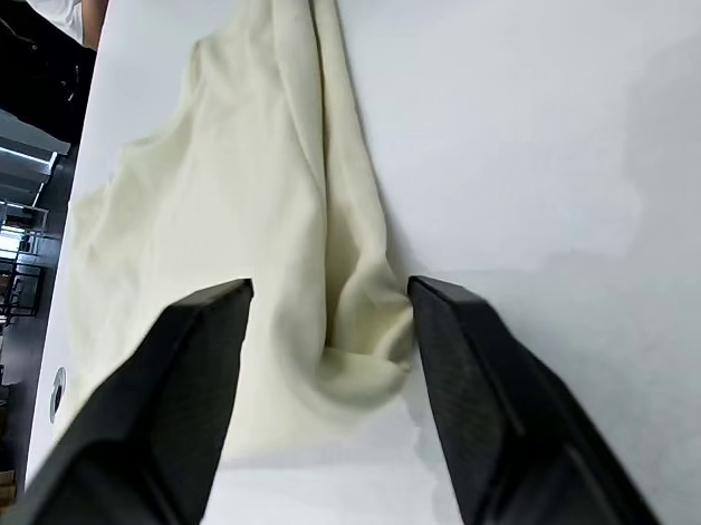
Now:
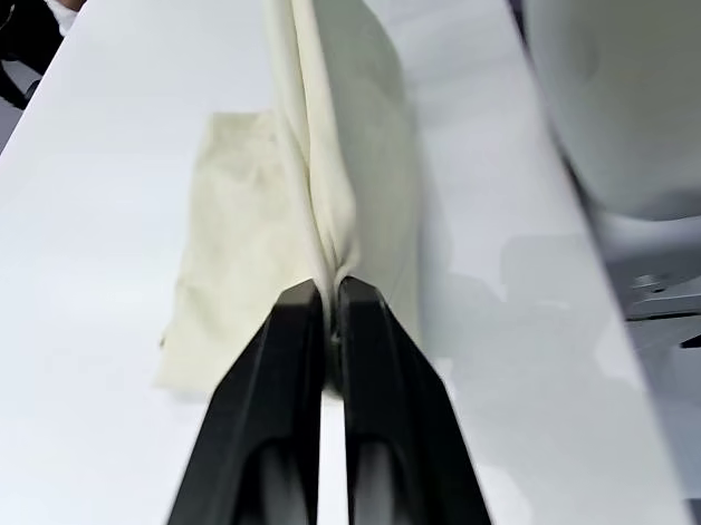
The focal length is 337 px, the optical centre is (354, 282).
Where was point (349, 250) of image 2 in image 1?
moved
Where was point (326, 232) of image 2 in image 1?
moved
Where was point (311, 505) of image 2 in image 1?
on the gripper
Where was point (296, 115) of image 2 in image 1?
moved
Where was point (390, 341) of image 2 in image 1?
on the gripper
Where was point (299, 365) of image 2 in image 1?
on the gripper
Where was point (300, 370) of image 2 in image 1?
on the gripper
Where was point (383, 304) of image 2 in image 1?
on the gripper
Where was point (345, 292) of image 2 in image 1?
on the gripper
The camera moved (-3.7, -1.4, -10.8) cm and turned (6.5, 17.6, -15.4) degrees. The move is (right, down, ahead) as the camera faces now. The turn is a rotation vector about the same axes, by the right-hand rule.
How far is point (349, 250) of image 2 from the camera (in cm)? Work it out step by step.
Match in image 1: it moved, so can't triangulate
Depth by eye: about 9.5 cm
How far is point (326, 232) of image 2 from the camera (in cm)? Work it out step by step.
Match in image 1: it moved, so can't triangulate
Depth by eye: about 9.4 cm
